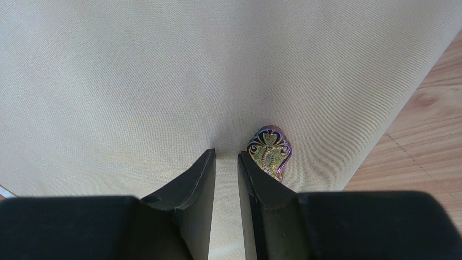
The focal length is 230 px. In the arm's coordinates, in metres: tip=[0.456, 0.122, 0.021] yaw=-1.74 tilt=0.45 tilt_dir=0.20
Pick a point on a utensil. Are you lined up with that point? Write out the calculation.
Utensil: at (269, 150)
Spot straight below the gripper: (228, 153)
Error right in the image ~ 0.026 m
Error up in the image ~ 0.007 m
Image right, in the arm's axes = (cos(yaw), sin(yaw)) = (cos(-1.74), sin(-1.74)) = (-0.168, -0.986)
Image up, in the arm's axes = (-sin(yaw), cos(yaw)) = (0.986, -0.168)
Move = error right * image right + error up * image up = 0.026 * (-0.168, -0.986) + 0.007 * (0.986, -0.168) = (0.003, -0.027) m
Target = tip + move = (0.456, 0.122) + (0.003, -0.027) = (0.459, 0.095) m
Length of the move = sqrt(0.003**2 + (-0.027)**2) = 0.027 m
Lined up (within 0.02 m)? 0.027 >= 0.02, so no
